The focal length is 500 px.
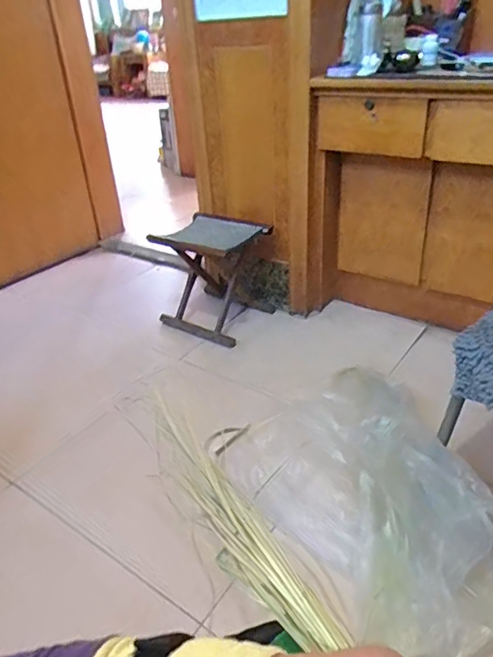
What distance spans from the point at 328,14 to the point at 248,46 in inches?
9.52

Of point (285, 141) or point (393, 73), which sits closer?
point (393, 73)

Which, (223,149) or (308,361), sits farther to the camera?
(308,361)

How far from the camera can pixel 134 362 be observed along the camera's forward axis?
1.634 m

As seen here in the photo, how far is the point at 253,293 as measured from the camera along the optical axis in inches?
72.61

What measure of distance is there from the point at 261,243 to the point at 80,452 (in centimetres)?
91.0

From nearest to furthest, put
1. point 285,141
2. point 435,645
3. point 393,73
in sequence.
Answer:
point 435,645 → point 393,73 → point 285,141

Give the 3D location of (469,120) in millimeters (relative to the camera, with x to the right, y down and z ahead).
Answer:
(558, -521, 1253)

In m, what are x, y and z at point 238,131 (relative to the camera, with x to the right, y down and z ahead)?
(-0.024, -0.632, 1.606)

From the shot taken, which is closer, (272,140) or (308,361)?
(272,140)

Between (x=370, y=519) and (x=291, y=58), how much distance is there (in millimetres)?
1207

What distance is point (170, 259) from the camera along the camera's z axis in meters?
2.353

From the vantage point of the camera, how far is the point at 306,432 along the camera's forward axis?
3.903ft

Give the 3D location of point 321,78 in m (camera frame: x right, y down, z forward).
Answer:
(0.211, -0.699, 1.401)

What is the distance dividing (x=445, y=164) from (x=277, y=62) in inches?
22.02

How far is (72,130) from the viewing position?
7.069 ft

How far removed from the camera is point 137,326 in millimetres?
2009

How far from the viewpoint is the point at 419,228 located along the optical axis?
1553 millimetres

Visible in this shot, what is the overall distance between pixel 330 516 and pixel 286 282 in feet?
3.147

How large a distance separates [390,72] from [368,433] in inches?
38.85

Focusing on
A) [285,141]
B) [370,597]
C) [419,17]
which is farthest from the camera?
[419,17]

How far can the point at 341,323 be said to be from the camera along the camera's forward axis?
181.0cm

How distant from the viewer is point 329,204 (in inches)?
65.08
